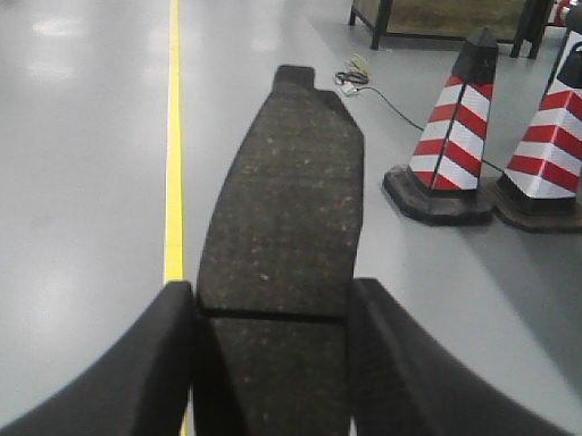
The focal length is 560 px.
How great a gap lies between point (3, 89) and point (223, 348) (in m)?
2.90

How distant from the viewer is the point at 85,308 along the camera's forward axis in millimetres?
1491

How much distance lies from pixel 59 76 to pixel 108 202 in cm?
124.5

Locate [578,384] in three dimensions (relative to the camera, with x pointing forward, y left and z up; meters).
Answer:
(1.523, -0.742, -0.429)

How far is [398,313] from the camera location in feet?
0.36

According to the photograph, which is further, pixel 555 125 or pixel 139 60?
pixel 139 60

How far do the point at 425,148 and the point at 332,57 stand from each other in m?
1.67

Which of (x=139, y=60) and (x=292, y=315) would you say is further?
(x=139, y=60)

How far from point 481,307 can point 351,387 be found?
67.94 inches

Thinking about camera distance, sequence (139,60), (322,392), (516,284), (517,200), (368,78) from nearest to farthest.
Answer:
(322,392) → (516,284) → (517,200) → (139,60) → (368,78)

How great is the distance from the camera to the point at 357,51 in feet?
12.27

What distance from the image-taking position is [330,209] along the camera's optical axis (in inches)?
5.11

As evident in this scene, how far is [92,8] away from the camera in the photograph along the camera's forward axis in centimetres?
393.0

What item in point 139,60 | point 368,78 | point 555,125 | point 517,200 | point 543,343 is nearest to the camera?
point 543,343

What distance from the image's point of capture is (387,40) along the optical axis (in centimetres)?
409.9

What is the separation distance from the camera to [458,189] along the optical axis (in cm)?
209.9

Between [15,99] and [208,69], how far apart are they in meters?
1.05

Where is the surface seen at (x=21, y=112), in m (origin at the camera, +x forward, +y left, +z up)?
(2.407, 1.183, 0.461)

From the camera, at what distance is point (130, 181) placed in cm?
203.9

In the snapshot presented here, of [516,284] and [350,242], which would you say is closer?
[350,242]

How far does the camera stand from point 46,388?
126.1cm

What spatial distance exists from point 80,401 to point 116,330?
56.67 inches

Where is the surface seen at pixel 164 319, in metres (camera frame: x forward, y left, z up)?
(0.105, 0.024, -0.019)
